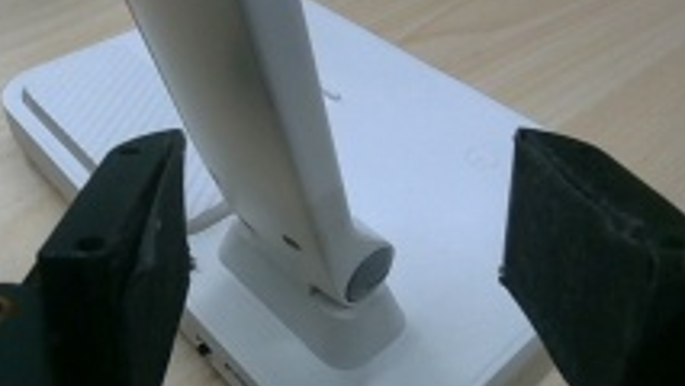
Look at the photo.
how much further is point (65, 104) than point (435, 355) from the cam
Use a full sentence.
=> The range offset of point (65, 104) beyond point (435, 355) is 5.0cm.
i need the depth for point (249, 40)
Use a full sentence.
=> Looking through the camera, point (249, 40) is about 7.4cm away.
Say which is more distant from the camera: point (262, 242) or point (281, 236). Use a full sentence.
=> Between point (262, 242) and point (281, 236), the greater distance from the camera belongs to point (262, 242).
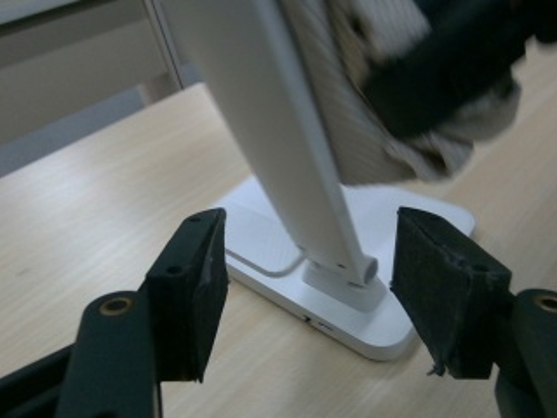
how much further is point (35, 173) than point (486, 213) from the cam
Use a full sentence.
=> The range offset of point (35, 173) beyond point (486, 213) is 17.8cm.
i need the depth for point (442, 298)
Use a full sentence.
=> Looking through the camera, point (442, 298) is about 7.8cm away.
Say which is more distant from the camera: point (234, 112) or point (67, 56). Use a full sentence.
=> Between point (234, 112) and point (67, 56), the greater distance from the camera belongs to point (67, 56).
